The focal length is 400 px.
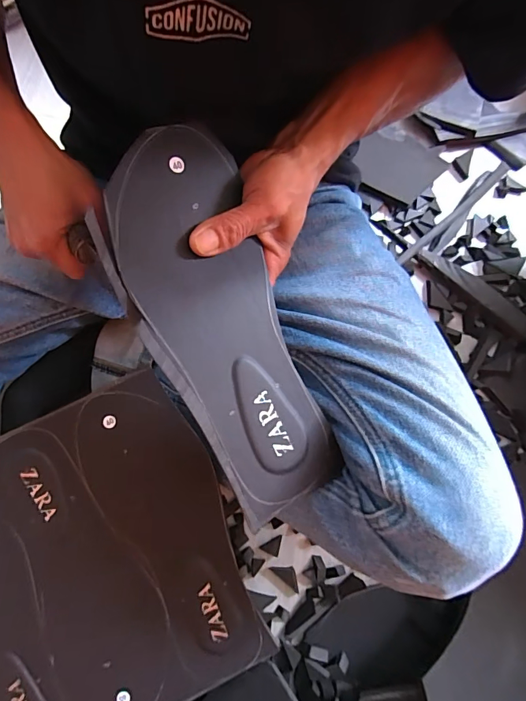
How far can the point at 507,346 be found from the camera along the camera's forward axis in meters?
0.537

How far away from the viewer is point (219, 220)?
25.7 cm

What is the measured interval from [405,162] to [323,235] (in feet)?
1.034

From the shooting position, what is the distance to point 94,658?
0.327 metres

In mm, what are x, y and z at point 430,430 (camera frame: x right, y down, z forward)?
(99, 48, 265)

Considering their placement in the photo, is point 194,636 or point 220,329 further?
point 194,636

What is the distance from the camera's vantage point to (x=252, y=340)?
27.2 cm

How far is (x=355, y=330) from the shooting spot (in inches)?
12.33

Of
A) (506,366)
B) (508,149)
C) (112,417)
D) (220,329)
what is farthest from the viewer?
(508,149)

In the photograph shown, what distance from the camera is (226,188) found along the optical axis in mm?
275

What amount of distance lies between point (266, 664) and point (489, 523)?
0.230 meters

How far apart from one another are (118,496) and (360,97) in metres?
0.365

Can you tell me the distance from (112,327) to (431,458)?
319 millimetres

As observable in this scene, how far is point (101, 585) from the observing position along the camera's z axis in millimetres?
327

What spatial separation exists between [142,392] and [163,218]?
0.150 metres

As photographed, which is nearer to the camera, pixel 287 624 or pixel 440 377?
pixel 440 377

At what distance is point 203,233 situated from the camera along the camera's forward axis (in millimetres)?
254

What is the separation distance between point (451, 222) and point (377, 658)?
508mm

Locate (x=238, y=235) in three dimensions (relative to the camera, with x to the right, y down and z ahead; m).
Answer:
(-0.018, -0.076, 0.261)

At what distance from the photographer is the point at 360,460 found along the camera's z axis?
0.878 ft

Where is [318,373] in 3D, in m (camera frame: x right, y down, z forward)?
(0.039, 0.016, 0.313)

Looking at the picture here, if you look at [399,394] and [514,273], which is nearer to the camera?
[399,394]

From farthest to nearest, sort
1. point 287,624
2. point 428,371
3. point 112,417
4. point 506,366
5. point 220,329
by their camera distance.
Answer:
point 506,366 → point 287,624 → point 112,417 → point 428,371 → point 220,329
